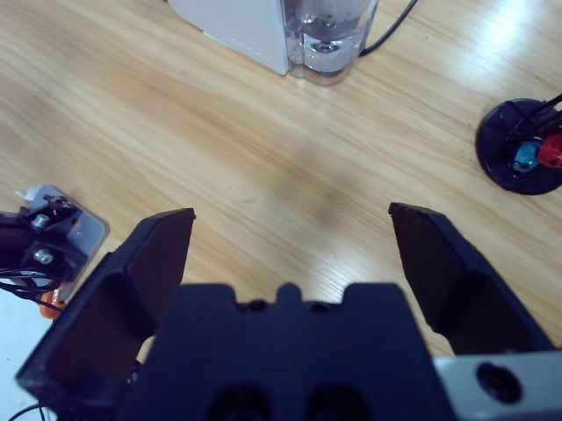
The camera's distance to the surface at (255, 16) comes out to 24.9 cm.
The segment joining the surface at (259, 16) and the surface at (83, 156) has a length of 27.6 cm.
From the viewpoint of this photo, the surface at (30, 39) is 35.9 cm away.
